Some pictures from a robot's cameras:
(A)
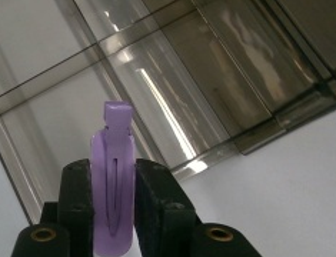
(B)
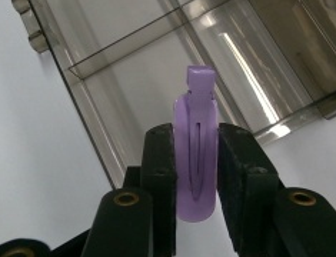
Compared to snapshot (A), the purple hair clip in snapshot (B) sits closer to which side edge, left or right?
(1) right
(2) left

1

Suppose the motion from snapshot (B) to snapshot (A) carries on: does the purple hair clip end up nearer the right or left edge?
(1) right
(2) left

2

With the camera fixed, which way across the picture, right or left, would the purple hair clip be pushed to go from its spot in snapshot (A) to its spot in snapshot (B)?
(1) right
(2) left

1

